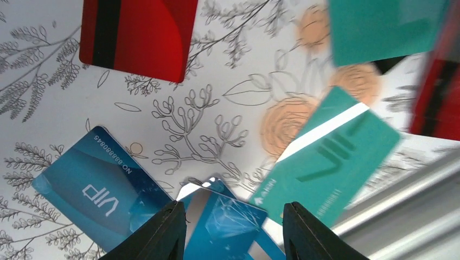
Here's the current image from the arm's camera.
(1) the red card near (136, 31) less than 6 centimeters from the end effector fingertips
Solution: no
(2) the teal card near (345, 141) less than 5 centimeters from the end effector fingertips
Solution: no
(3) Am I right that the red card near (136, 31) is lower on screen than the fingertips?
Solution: no
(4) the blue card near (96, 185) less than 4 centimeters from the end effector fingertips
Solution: no
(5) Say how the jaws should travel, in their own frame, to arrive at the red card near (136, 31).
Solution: 5.0 centimeters to the left, then 6.7 centimeters up, then 5.4 centimeters forward
